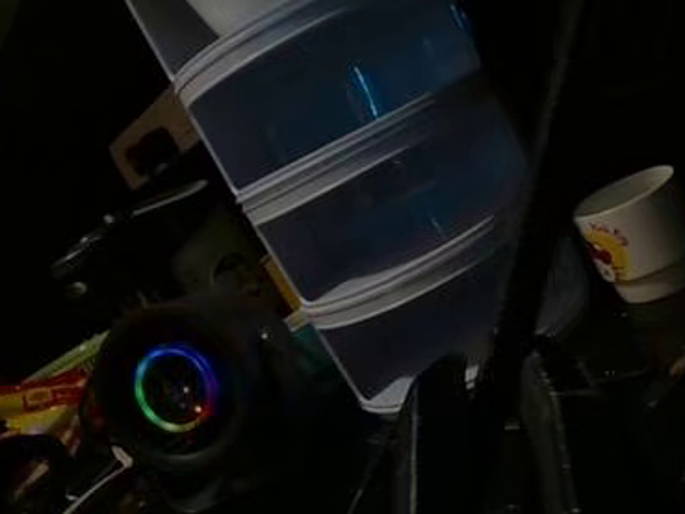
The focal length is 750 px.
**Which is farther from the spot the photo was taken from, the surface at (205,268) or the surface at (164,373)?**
the surface at (205,268)

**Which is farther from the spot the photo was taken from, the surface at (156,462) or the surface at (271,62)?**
the surface at (156,462)

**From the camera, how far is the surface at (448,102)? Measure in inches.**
21.4 in

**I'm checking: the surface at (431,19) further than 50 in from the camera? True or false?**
false

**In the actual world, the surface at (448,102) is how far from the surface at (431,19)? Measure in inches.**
3.1 in

